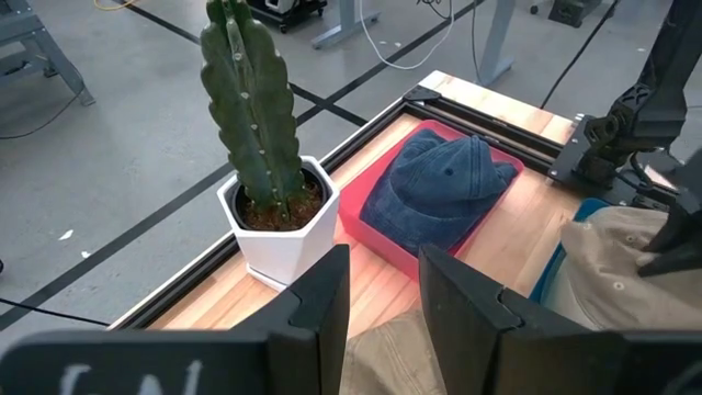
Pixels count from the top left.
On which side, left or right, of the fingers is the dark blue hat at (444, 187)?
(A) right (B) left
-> (A) right
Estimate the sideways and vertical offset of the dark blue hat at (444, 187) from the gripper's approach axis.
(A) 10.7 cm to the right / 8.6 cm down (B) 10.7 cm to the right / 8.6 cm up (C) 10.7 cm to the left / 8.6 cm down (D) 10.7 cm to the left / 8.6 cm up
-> (A) 10.7 cm to the right / 8.6 cm down
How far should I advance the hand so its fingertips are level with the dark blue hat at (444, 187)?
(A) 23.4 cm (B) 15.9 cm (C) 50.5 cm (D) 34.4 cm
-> (D) 34.4 cm
